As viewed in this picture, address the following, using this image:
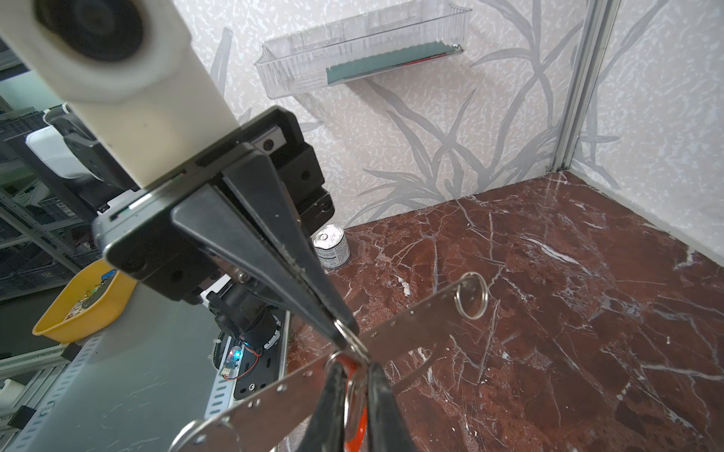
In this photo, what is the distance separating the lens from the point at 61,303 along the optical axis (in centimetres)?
65.3

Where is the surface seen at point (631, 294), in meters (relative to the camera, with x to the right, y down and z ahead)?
(0.430, 0.096, 0.392)

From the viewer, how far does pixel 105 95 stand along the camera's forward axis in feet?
0.251

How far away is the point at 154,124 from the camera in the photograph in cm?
10.0

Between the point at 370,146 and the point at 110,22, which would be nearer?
the point at 110,22

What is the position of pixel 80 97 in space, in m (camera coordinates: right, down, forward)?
(-0.078, -0.035, 0.073)

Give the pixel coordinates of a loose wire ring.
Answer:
(472, 295)

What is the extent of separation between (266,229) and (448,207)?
0.610m

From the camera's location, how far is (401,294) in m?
0.491

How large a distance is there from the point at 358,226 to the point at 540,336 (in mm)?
424

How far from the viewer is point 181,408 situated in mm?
429

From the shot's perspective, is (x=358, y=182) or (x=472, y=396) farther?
(x=358, y=182)

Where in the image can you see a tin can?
(331, 247)

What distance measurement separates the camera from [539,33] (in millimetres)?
524

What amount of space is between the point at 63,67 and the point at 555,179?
0.800m

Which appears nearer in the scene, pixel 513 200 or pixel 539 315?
pixel 539 315

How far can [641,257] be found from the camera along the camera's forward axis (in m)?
0.431

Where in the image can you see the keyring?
(355, 395)

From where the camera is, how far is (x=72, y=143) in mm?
184

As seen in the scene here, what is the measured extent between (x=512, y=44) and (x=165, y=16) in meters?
0.670
